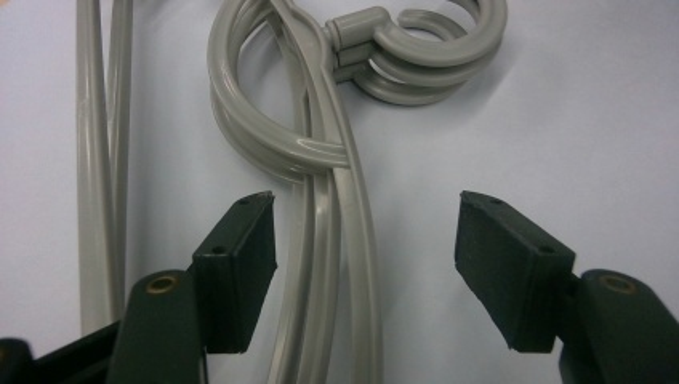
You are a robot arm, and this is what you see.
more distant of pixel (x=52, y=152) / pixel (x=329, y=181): pixel (x=52, y=152)
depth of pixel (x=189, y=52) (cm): 21
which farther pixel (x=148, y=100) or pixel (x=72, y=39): pixel (x=72, y=39)
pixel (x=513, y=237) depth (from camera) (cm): 8
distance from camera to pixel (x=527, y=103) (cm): 16
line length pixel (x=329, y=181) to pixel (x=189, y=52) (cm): 14
